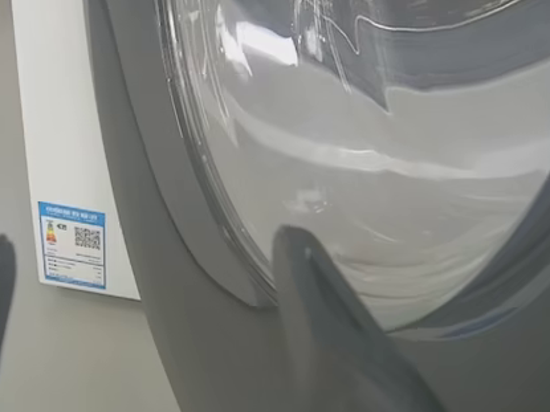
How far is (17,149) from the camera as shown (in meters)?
0.80

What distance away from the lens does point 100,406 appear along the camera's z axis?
57.8cm

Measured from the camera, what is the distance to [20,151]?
2.598 feet

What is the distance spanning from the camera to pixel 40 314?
0.63 meters

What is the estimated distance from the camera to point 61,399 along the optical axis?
1.890 feet
